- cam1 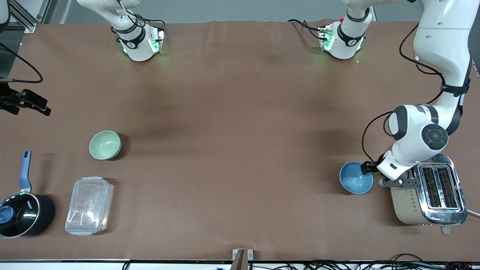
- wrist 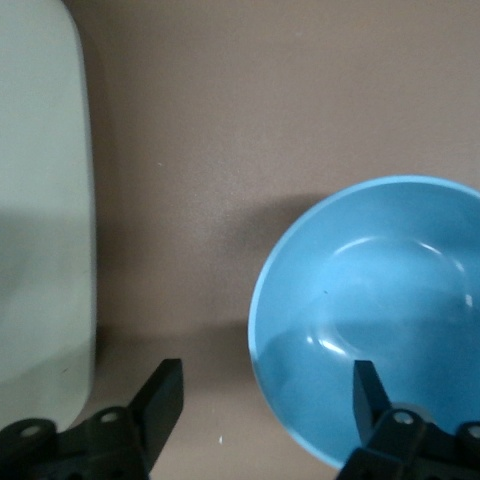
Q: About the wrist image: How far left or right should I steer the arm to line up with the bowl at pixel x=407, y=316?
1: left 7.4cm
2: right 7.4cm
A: 2
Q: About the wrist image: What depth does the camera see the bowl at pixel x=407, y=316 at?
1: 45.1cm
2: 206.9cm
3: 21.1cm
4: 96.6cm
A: 3
